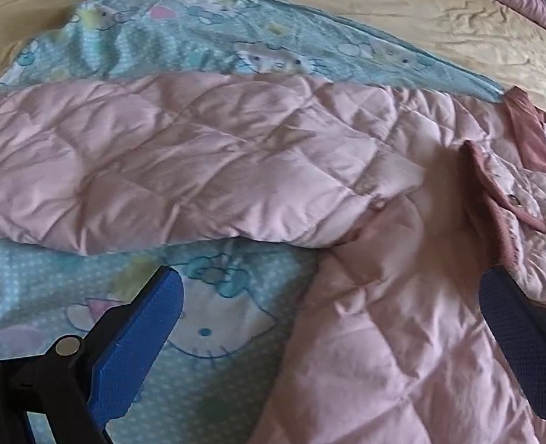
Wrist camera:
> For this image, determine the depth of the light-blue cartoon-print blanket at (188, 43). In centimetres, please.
around 35.1 centimetres
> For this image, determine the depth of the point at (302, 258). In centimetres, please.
around 25.0 centimetres
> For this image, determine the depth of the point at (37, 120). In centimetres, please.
around 24.1 centimetres
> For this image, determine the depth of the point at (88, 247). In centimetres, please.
around 21.1 centimetres
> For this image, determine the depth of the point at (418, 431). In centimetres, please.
around 16.9 centimetres
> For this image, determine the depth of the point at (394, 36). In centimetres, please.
around 44.0 centimetres
